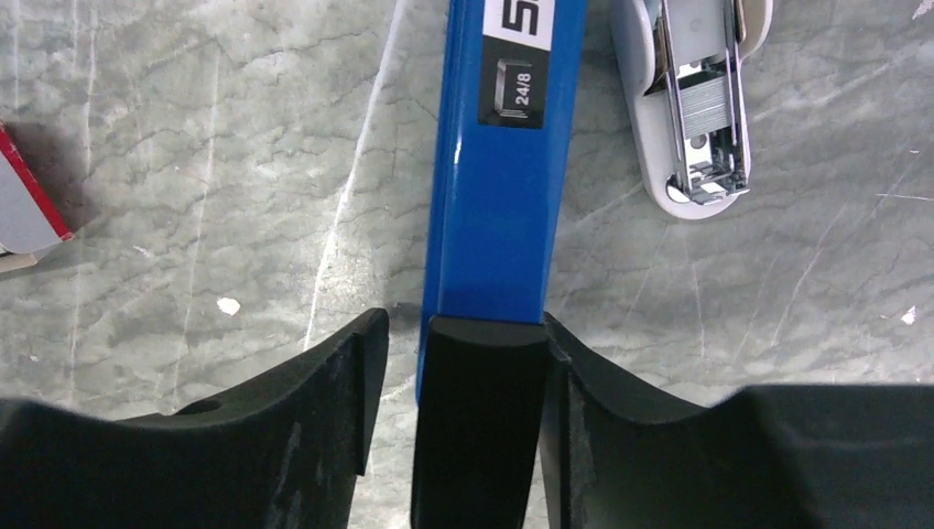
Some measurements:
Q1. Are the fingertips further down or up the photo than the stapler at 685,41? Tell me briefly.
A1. The fingertips are further down in the photo.

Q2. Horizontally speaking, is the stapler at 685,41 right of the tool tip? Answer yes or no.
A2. yes

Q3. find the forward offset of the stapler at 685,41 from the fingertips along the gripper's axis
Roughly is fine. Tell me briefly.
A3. Approximately 0.03 m.

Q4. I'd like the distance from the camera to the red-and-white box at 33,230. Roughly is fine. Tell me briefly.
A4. Somewhere near 0.13 m.

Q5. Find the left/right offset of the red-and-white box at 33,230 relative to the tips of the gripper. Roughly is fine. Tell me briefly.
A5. Something like 0.12 m to the left.

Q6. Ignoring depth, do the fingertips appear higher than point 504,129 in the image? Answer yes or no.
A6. No.

